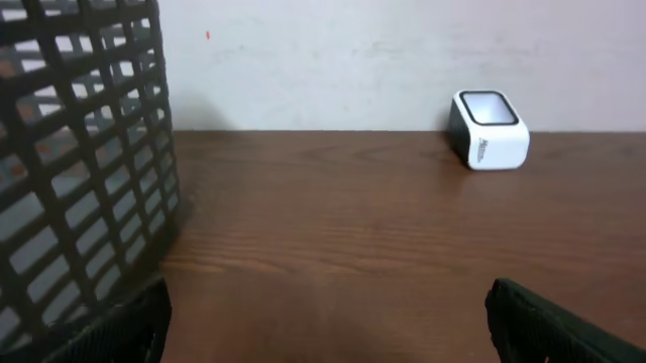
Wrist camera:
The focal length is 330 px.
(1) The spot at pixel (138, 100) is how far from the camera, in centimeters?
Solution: The camera is 24.8 centimeters from the spot at pixel (138, 100).
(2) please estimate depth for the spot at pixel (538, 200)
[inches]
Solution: Estimated at 16.8 inches.
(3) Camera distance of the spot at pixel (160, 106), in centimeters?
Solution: That's 28.2 centimeters.
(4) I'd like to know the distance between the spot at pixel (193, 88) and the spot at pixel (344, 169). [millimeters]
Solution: Roughly 313 millimeters in a straight line.
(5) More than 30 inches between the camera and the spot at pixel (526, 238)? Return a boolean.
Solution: false
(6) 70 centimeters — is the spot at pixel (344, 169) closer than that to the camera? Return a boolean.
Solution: true
